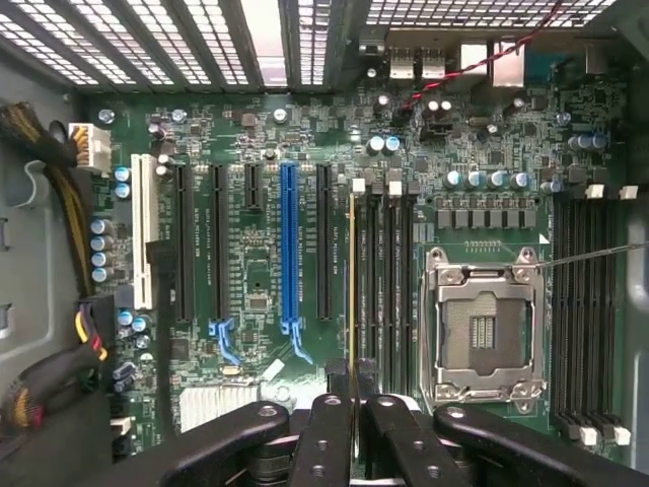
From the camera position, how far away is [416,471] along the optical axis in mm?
74

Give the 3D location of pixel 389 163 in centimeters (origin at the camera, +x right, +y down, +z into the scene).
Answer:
(3.9, -5.0, 23.6)

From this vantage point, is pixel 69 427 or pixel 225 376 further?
pixel 225 376

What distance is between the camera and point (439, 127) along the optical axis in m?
0.227

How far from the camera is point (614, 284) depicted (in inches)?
9.46

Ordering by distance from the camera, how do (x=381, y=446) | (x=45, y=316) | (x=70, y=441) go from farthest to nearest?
(x=45, y=316)
(x=70, y=441)
(x=381, y=446)

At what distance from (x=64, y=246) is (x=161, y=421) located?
11.5 cm

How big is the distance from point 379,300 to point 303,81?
0.131 m

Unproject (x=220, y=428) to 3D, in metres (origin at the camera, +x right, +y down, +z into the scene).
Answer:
(-0.024, 0.041, 0.091)

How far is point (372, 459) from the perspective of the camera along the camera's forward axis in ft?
0.333

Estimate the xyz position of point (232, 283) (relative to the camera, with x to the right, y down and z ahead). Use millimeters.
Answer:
(-54, 21, 236)

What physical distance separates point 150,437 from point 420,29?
0.273 m

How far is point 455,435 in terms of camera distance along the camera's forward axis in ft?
0.311

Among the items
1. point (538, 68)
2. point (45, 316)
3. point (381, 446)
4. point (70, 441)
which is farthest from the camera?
point (538, 68)

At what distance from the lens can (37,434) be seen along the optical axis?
160mm

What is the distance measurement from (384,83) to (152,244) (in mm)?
159

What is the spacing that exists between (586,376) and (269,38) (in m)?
0.262

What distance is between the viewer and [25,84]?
187 millimetres

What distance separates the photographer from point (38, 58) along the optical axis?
0.183 m

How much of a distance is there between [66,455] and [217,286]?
10.3 centimetres

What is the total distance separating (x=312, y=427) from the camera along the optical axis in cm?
9.4

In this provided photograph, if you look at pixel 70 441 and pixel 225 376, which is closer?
pixel 70 441

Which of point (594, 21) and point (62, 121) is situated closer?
point (594, 21)
